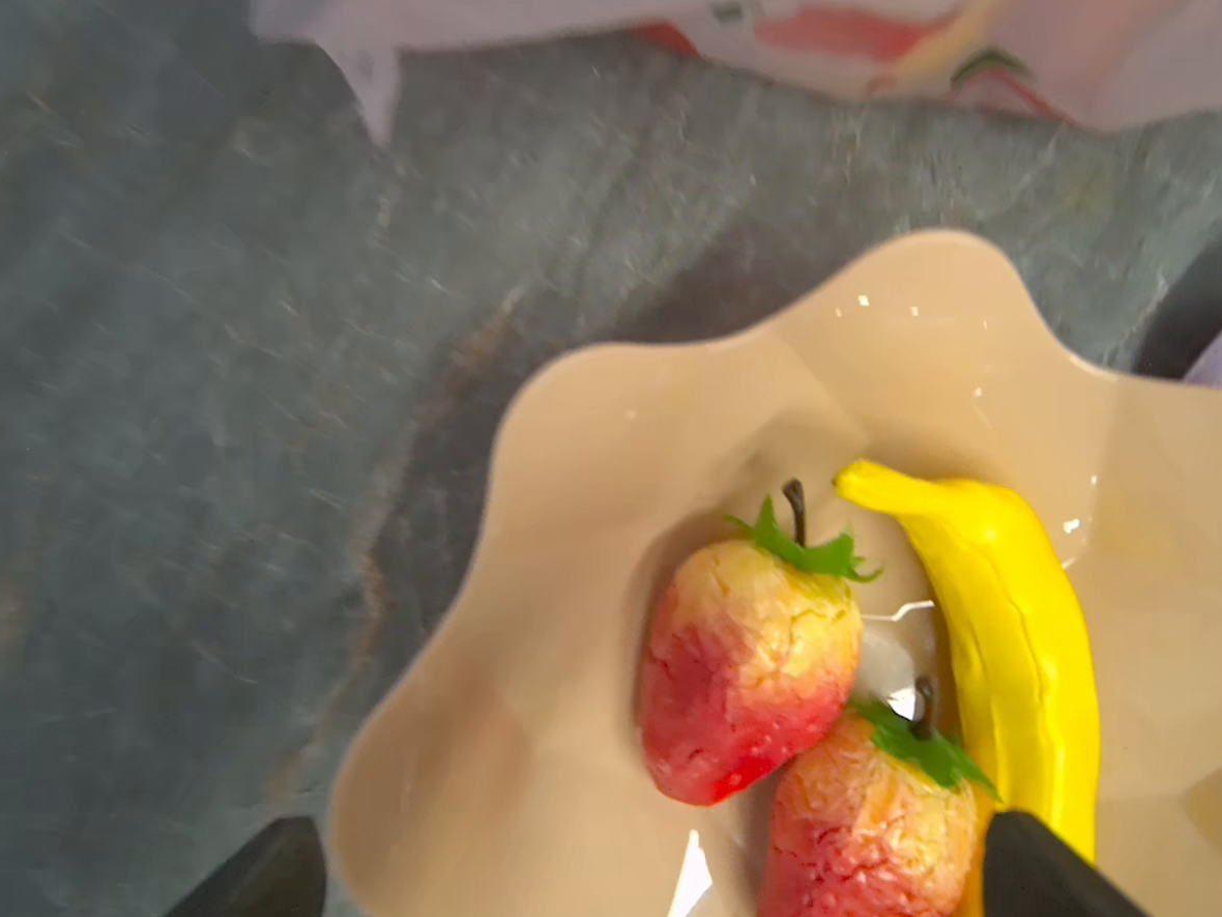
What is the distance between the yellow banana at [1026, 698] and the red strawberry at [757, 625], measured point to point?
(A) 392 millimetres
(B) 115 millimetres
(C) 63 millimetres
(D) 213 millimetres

C

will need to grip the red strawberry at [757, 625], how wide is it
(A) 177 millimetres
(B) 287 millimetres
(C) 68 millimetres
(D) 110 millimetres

C

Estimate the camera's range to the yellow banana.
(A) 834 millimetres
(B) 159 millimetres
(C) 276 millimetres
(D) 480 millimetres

B

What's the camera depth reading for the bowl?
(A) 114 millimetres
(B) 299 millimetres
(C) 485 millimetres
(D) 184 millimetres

D

